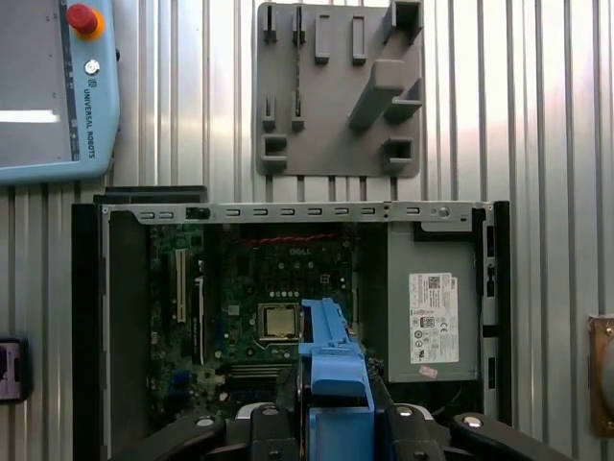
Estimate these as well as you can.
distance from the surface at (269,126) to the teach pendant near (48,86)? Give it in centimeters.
roughly 25.9 centimeters
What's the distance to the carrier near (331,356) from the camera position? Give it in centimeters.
About 14.2 centimeters.
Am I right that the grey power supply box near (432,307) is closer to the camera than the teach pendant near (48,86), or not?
yes
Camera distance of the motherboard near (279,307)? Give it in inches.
Somewhere near 18.0 inches.
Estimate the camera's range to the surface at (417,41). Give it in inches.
19.1 inches.
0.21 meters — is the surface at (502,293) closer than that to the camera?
no
